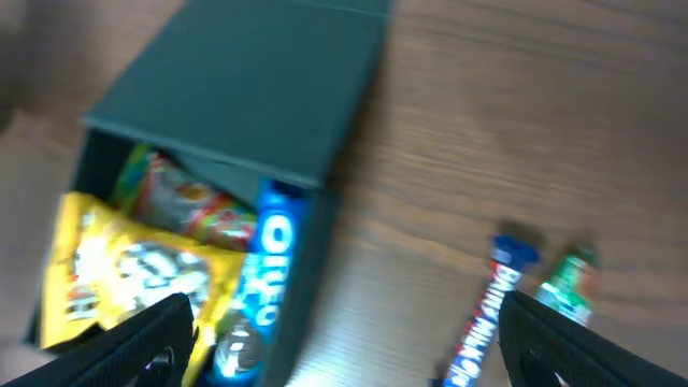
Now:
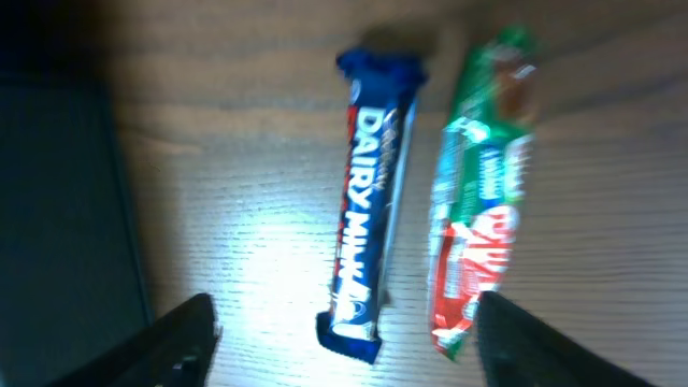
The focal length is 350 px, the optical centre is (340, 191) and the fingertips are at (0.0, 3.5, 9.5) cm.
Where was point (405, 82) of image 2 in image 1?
[530, 259]
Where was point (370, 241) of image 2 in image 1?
[487, 339]
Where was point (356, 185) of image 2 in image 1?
[486, 303]
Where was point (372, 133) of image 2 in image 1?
[510, 282]
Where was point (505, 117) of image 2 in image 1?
[580, 295]
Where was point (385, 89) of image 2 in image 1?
[519, 260]
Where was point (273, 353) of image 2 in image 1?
out of view
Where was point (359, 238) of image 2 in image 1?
[484, 336]
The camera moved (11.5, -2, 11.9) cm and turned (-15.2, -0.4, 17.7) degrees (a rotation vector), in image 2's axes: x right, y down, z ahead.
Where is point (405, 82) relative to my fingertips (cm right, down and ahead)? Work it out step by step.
Same point in image 1: (530, 259)
Lens distortion: small
With the camera's turn undone = (530, 259) rotated by (15.2, 0.4, -17.7) degrees = (532, 105)
Disparity in x = 532 - 405 = 127 px
Pixels from centre = 532 - 340 = 192 px
Depth = (focal length × move right - pixels from centre × move ahead) / disparity = (350 × 11.5 - 192 × 11.9) / 127 = (4025 - 2284.8) / 127 = 1740.2 / 127 = 13.7 cm
Right of the camera = (x - centre x) × depth / focal length = (405 - 340) × 13.7 / 350 = 2.5 cm
Down from the camera = (y - centre y) × depth / focal length = (82 - 191) × 13.7 / 350 = -4.3 cm
Offset = (right, down, depth) - fingertips = (2.5, -4.3, 13.7) - (0.0, 3.5, 9.5) = (2.5, -7.8, 4.2) cm
Would the fingertips close on that exact spot? no
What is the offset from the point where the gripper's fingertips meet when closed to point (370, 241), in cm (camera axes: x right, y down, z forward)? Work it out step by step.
Same point in image 1: (487, 339)
Lens distortion: small
With the camera's turn undone = (487, 339) rotated by (15.2, 0.4, -17.7) degrees = (504, 192)
Disparity in x = 504 - 370 = 134 px
Pixels from centre = 504 - 340 = 164 px
Depth = (focal length × move right - pixels from centre × move ahead) / disparity = (350 × 11.5 - 164 × 11.9) / 134 = (4025 - 1951.6) / 134 = 2073.4 / 134 = 15.5 cm
Right of the camera = (x - centre x) × depth / focal length = (370 - 340) × 15.5 / 350 = 1.3 cm
Down from the camera = (y - centre y) × depth / focal length = (241 - 191) × 15.5 / 350 = 2.2 cm
Offset = (right, down, depth) - fingertips = (1.3, 2.2, 15.5) - (0.0, 3.5, 9.5) = (1.3, -1.3, 6.0) cm
Would the fingertips close on that exact spot? no
